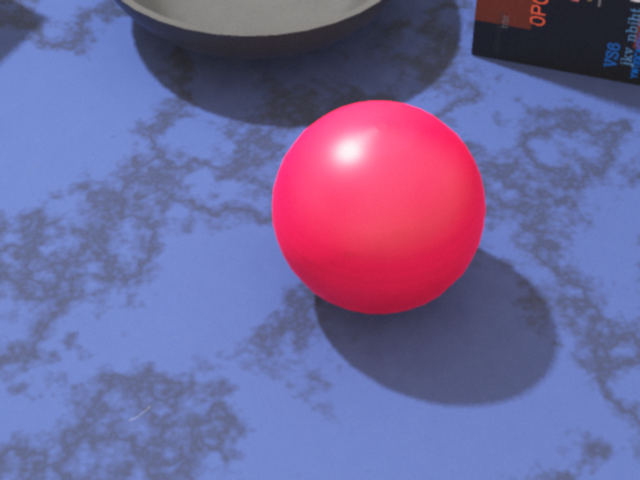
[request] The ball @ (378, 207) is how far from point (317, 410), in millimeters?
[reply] 67
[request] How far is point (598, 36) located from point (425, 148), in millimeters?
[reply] 141
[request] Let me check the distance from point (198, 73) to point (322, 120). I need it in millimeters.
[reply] 123
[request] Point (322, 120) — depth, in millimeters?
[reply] 433
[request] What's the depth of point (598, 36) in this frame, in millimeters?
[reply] 527
